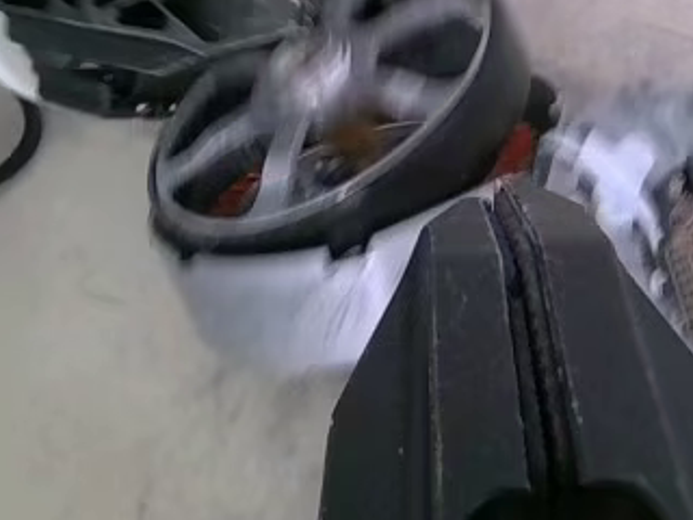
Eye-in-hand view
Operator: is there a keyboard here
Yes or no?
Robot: no
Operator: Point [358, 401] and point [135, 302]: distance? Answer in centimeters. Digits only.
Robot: 17.4
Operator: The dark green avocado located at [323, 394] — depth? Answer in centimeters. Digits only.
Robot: no dark green avocado in view
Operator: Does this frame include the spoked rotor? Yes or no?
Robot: yes
